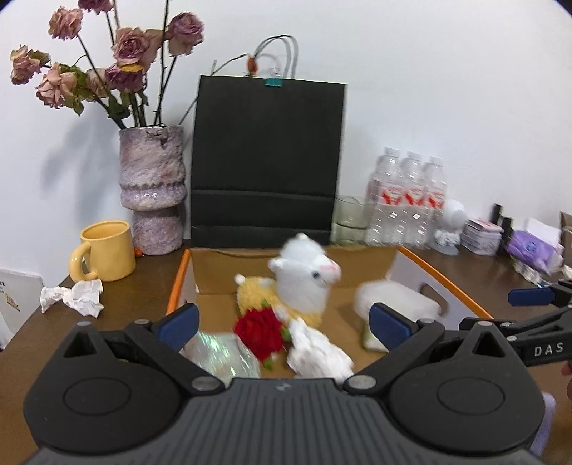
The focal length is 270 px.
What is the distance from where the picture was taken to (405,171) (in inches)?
21.42

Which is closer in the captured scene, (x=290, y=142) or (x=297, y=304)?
(x=297, y=304)

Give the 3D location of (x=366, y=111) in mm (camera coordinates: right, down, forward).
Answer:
(178, -281, 514)

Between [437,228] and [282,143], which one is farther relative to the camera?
[437,228]

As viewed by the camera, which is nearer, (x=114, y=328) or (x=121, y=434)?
(x=121, y=434)

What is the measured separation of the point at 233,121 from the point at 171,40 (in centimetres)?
17.6

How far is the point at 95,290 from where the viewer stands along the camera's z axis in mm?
318

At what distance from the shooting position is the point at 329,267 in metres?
0.25

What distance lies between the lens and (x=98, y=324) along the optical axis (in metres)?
0.28

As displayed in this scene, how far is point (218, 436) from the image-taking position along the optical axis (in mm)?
41

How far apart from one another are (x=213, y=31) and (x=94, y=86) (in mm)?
267

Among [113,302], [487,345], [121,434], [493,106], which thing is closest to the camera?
[121,434]

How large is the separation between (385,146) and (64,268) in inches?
35.80

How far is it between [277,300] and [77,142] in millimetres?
602

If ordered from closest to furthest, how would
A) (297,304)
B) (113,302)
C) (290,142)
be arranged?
(297,304)
(113,302)
(290,142)

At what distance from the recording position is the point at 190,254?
13.31 inches

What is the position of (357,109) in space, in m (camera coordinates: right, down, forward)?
(0.157, -0.281, 0.512)

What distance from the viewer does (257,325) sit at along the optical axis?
0.26m

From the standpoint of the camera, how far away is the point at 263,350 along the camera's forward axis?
0.807 ft

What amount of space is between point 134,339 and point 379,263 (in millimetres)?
395

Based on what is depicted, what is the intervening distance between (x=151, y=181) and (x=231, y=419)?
1.445ft

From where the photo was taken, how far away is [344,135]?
53.3cm

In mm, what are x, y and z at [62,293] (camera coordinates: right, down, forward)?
(-327, 79, 287)
